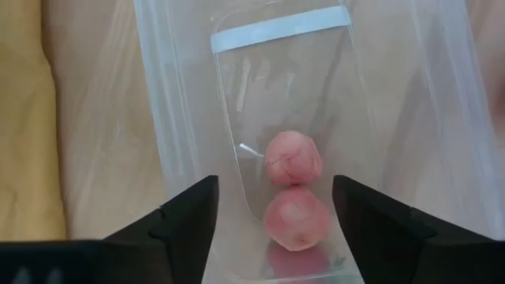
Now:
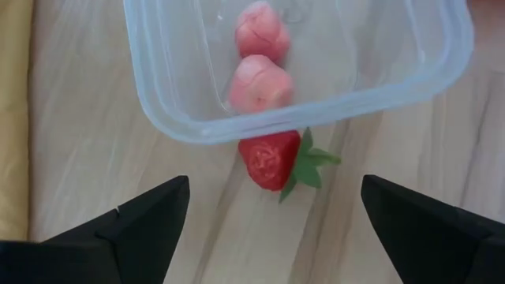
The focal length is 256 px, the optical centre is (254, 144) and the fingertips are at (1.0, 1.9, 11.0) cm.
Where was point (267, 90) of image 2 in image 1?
[311, 235]
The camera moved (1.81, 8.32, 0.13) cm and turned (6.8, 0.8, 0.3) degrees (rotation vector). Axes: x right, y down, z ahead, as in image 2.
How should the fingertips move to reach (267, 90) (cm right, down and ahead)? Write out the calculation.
In image 1: (311, 235)
Lens distortion: small
Without the rotation = (311, 235) rotated by (-6.8, -0.8, -0.3) degrees = (311, 270)
Parallax in y = 270 - 90 = 180 px
Pixels from centre = 270 - 144 = 126 px
Depth = (focal length * move down - pixels from centre * move ahead) / parallax = (256 * 8.32 - 126 * 0.13) / 180 = (2129.92 - 16.38) / 180 = 2113.54 / 180 = 11.7 cm
Right of the camera = (x - centre x) * depth / focal length = (267 - 254) * 11.7 / 256 = 0.6 cm
Down from the camera = (y - centre y) * depth / focal length = (90 - 144) * 11.7 / 256 = -2.5 cm
Offset = (right, down, depth) - fingertips = (0.6, -2.5, 11.7) - (1.0, 1.9, 11.0) = (-0.4, -4.4, 0.7) cm
Between the fingers? no
